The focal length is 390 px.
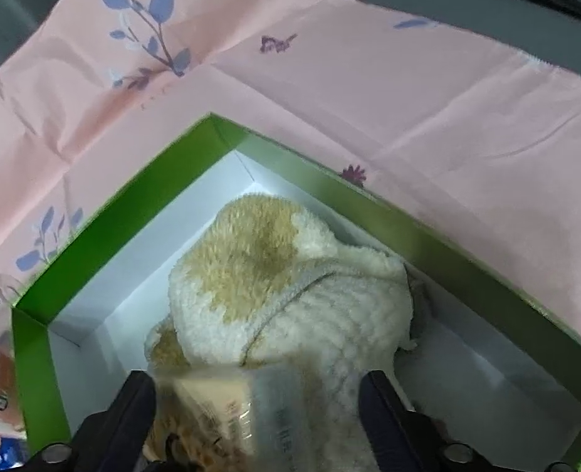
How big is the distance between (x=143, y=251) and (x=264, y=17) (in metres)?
0.419

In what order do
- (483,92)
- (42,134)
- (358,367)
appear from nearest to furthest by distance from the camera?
(358,367), (483,92), (42,134)

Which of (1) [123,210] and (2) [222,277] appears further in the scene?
(1) [123,210]

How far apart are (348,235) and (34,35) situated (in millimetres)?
598

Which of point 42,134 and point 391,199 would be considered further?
point 42,134

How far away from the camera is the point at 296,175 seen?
0.680ft

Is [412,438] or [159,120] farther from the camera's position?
[159,120]

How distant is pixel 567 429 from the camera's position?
0.123m

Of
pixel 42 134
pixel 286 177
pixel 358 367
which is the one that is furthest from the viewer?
pixel 42 134

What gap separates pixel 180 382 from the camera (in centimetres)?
11.1

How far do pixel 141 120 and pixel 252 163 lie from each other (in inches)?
10.93

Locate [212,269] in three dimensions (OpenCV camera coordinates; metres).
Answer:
(-0.030, 0.013, 0.145)

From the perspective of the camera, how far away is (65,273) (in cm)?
23.3

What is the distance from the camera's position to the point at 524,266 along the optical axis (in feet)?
0.605

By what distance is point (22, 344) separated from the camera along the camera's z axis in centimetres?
19.7

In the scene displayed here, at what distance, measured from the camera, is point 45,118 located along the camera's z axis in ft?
1.565

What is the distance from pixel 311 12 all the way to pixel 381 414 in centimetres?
53.1

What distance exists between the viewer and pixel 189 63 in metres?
0.509

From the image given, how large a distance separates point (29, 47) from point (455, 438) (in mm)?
693

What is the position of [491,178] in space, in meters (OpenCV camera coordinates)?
(0.130, -0.040, 0.227)

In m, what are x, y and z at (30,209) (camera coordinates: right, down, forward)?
(-0.403, -0.053, 0.508)

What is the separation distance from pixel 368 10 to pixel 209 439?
1.679ft

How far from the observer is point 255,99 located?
14.71 inches
